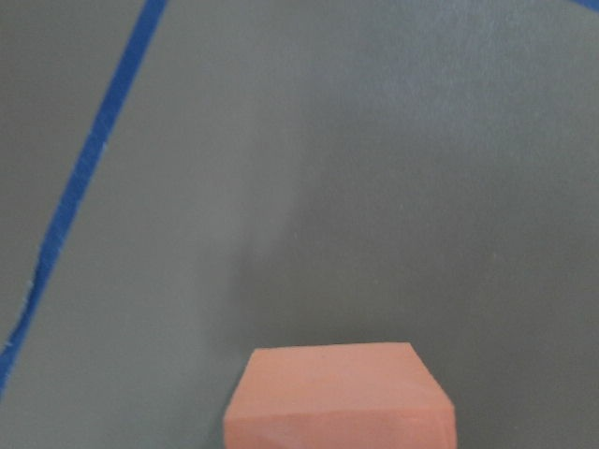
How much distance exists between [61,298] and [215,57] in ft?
0.44

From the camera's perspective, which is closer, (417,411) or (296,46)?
(417,411)

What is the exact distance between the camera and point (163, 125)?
0.20 metres

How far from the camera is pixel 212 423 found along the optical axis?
19.8 centimetres

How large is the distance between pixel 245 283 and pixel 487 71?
0.464 feet

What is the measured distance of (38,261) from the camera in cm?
20.3

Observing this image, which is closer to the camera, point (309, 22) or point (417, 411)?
point (417, 411)

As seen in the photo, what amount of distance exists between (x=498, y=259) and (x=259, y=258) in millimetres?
105

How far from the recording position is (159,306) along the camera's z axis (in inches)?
7.83

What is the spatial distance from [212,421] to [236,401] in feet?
0.28

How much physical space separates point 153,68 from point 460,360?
0.19 meters

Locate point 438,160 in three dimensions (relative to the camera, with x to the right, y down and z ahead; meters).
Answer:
(0.061, -0.027, 0.189)

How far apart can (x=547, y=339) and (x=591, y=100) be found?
0.10 metres

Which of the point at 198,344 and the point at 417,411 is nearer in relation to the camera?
the point at 417,411

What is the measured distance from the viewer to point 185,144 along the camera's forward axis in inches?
7.76

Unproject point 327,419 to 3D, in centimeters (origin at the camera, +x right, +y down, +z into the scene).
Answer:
(0.7, 5.2, 11.4)

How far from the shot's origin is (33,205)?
20.3cm

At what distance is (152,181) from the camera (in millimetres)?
199

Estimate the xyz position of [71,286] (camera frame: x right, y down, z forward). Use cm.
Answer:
(-10.7, 3.0, 20.2)

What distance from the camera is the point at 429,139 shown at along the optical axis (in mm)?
189

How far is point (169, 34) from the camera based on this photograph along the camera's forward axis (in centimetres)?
19.7
